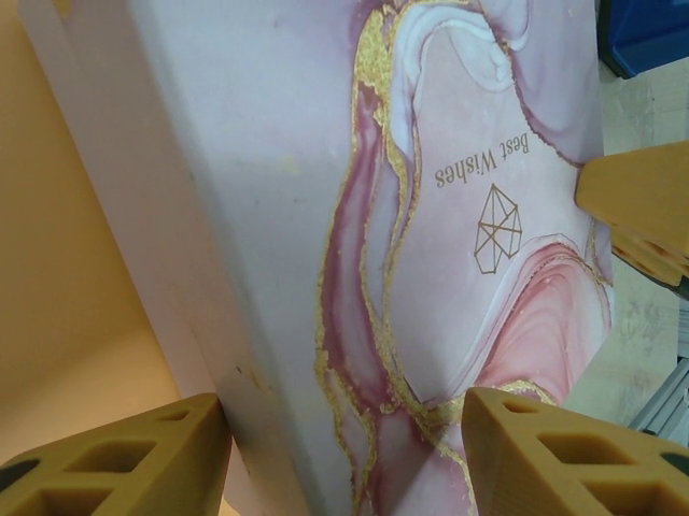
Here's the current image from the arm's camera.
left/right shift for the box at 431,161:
1.8 centimetres to the right
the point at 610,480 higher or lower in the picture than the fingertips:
lower
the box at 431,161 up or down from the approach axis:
up
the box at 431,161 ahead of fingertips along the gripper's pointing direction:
1.6 centimetres
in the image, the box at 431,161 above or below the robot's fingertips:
above
